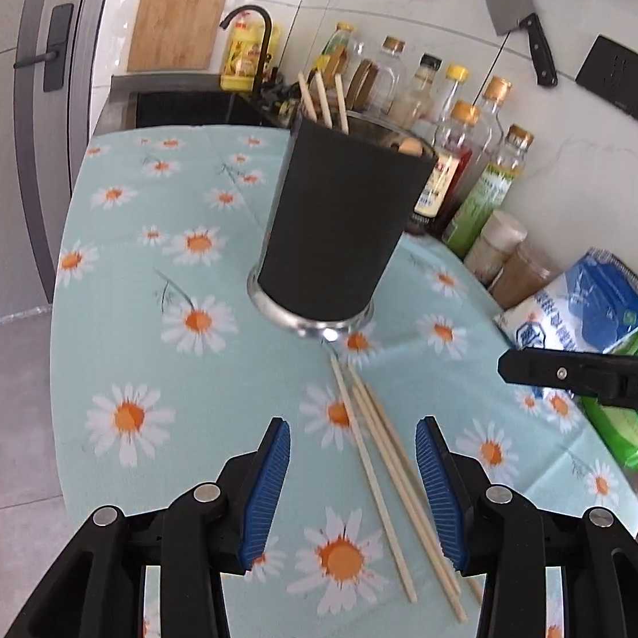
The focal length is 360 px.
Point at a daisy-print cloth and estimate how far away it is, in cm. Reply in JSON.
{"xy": [169, 375], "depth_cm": 22.6}
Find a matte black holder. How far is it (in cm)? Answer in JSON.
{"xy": [345, 196], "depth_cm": 21.3}
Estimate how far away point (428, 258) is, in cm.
45.3
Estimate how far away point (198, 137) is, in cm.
51.0
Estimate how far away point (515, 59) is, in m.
0.358
